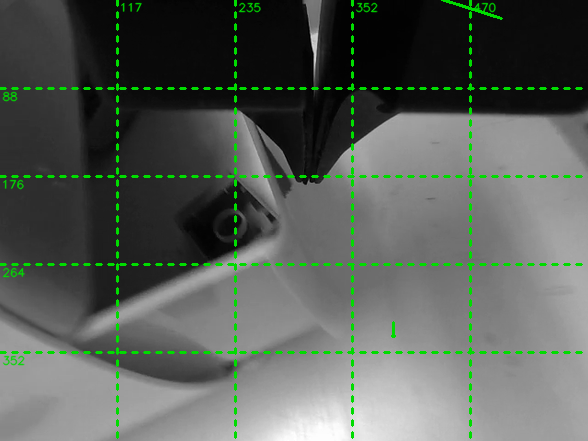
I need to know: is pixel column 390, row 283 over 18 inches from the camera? no
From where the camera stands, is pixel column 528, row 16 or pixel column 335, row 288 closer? The nearer one is pixel column 528, row 16.
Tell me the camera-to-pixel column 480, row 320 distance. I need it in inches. The camera is 8 inches from pixel column 480, row 320.
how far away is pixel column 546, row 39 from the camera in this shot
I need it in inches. Roughly 1 inch from the viewpoint.
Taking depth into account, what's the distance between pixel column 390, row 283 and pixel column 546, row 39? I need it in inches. Somewhere around 9 inches.
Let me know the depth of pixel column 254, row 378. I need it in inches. It's 9 inches away.
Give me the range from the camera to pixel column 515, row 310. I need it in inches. Depth: 8 inches.
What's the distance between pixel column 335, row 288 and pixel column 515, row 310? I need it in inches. It's about 4 inches.
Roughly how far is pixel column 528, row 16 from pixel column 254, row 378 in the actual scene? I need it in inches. About 9 inches apart.
